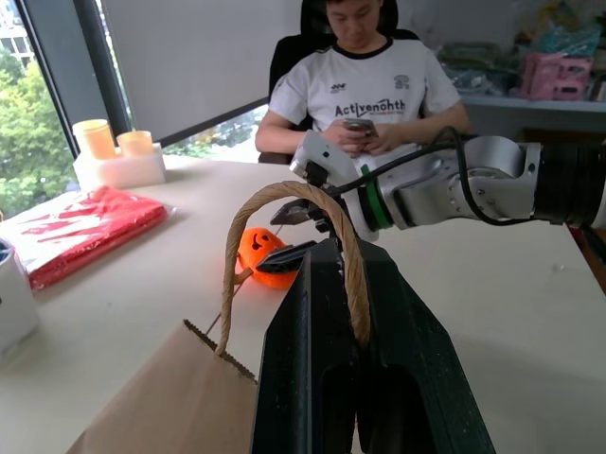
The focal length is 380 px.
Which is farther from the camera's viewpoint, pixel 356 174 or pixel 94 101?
pixel 94 101

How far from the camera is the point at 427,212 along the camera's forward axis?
1.047 feet

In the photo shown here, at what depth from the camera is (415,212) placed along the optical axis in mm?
324

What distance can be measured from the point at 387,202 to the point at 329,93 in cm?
82.9

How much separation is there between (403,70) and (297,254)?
34.16 inches

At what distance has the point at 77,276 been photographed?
456 mm

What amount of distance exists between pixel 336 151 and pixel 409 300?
12.13 inches

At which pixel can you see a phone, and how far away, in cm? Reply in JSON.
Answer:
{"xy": [359, 127], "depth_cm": 92.0}

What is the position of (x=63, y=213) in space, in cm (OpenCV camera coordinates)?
(-34.6, -2.4, 54.4)

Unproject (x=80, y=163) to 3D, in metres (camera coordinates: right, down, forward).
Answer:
(-0.380, -0.116, 0.645)

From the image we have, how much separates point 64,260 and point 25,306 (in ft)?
0.321

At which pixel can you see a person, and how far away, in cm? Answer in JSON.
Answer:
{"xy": [365, 84], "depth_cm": 104.8}

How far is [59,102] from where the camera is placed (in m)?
0.938

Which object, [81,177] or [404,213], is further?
[81,177]

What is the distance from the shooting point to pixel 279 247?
41.2cm

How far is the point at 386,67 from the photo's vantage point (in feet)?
3.409

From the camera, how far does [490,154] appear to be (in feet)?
0.902

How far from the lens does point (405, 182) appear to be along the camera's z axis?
316mm
